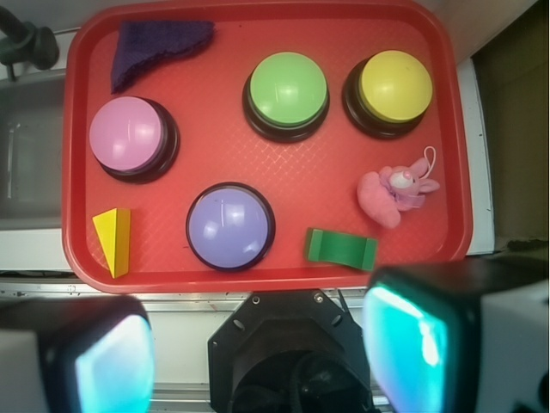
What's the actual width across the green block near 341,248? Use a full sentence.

Edge to edge, the green block near 341,248 spans 3.0 centimetres.

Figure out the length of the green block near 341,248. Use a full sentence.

The longest side of the green block near 341,248 is approximately 6.4 centimetres.

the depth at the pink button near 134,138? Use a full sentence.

The range from the camera to the pink button near 134,138 is 26.0 centimetres.

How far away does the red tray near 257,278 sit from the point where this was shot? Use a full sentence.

Seen from the camera, the red tray near 257,278 lies at a depth of 27.0 centimetres.

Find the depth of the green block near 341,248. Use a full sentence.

Seen from the camera, the green block near 341,248 lies at a depth of 26.9 centimetres.

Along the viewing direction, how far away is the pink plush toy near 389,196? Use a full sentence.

Looking through the camera, the pink plush toy near 389,196 is about 26.4 centimetres away.

